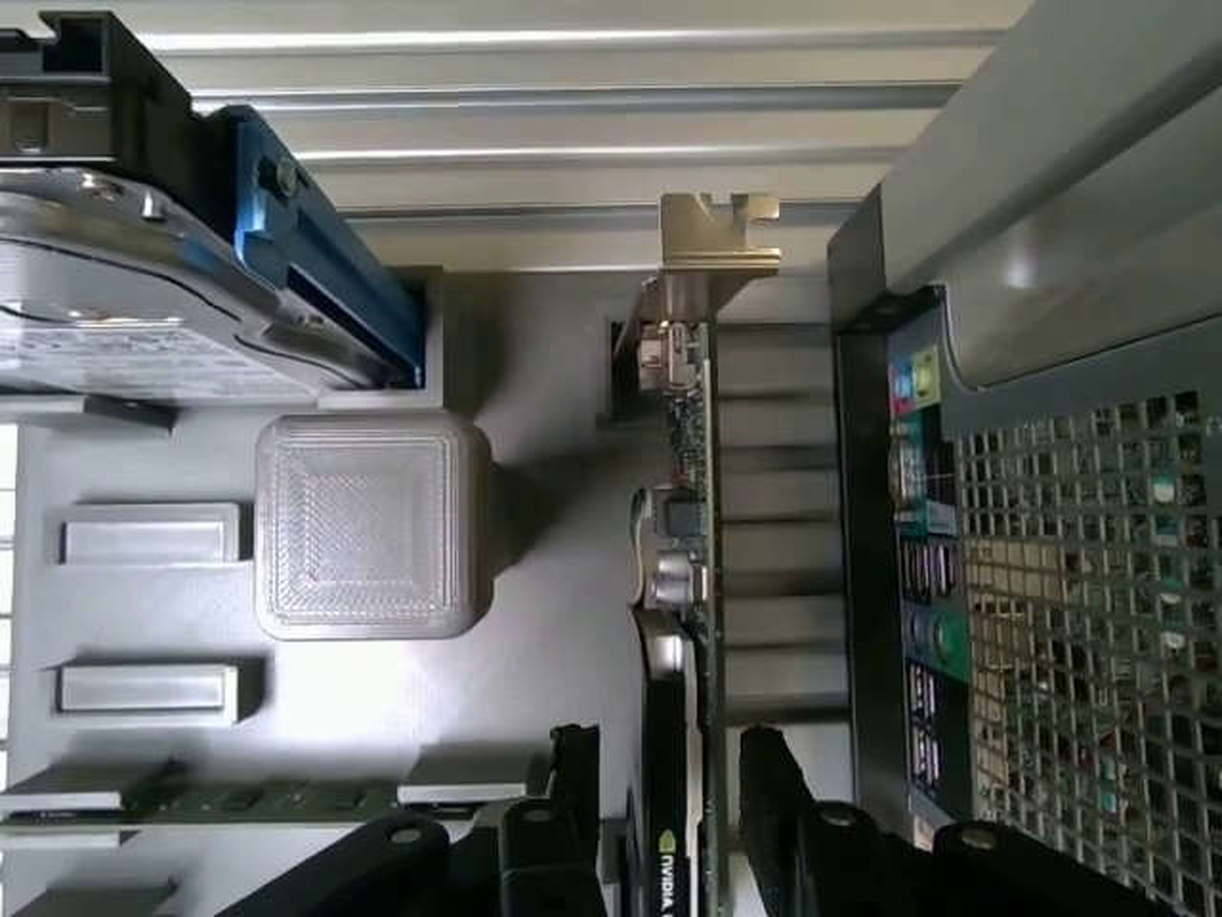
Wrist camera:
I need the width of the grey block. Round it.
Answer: 3 cm.
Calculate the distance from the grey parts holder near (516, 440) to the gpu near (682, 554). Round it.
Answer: 9 cm.
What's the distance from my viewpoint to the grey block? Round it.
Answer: 9 cm.
